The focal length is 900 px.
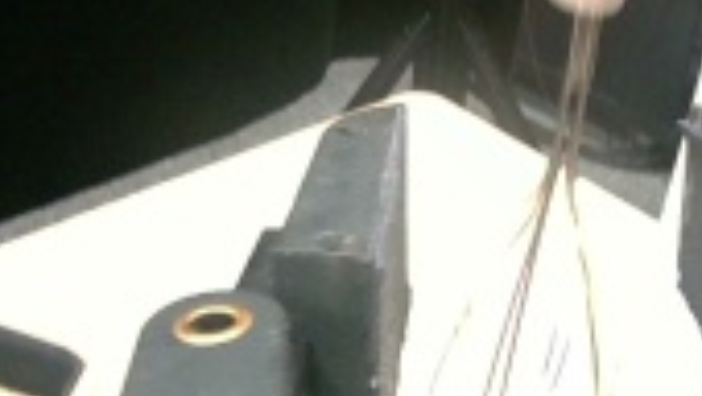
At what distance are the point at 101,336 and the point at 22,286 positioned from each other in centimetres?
6.9

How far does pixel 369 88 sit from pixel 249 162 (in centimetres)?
93.3

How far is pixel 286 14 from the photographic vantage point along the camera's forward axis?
1.619 meters

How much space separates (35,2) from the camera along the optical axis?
1.334 m

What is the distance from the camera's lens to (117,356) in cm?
51.4

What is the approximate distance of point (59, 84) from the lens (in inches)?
56.15

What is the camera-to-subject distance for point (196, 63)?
1.558 metres

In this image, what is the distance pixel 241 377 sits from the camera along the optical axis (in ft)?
0.211

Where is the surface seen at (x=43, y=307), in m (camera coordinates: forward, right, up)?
(0.545, -0.172, -0.061)

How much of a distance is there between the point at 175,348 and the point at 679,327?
0.502 m

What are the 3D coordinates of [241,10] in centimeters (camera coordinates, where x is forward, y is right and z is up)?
(155.4, -18.3, 32.4)

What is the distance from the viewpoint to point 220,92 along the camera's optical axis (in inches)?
63.65

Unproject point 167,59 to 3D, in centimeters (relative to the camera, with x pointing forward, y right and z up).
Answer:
(151.4, -29.6, 23.0)

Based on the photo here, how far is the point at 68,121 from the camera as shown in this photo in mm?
1467

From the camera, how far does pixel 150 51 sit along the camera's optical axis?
149.0cm
